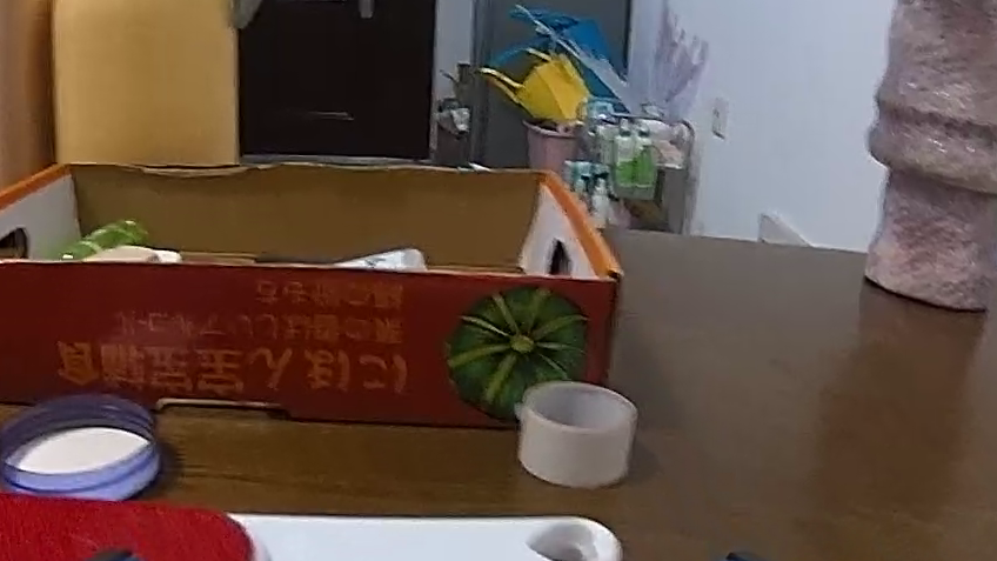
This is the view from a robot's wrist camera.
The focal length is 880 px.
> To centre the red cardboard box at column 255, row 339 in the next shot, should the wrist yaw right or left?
Left
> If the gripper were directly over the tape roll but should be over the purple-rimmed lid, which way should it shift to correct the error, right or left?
Left
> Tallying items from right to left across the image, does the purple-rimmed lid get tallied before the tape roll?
No
